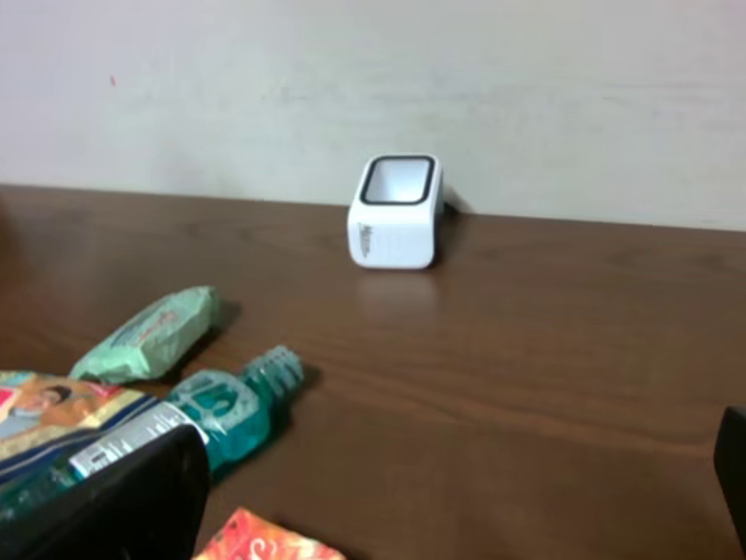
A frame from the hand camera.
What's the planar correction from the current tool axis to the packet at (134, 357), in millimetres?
229 mm to the left / 131 mm down.
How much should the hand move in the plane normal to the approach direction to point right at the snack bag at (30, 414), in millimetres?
261 mm to the left / 134 mm down.
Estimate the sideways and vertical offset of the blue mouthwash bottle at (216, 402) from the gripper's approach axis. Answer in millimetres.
144 mm to the left / 127 mm down.
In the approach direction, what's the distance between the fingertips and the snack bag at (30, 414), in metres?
0.172 m.
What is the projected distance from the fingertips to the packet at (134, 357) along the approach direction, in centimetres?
23.2 cm.
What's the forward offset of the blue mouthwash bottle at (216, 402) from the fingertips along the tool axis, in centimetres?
17.7 cm.
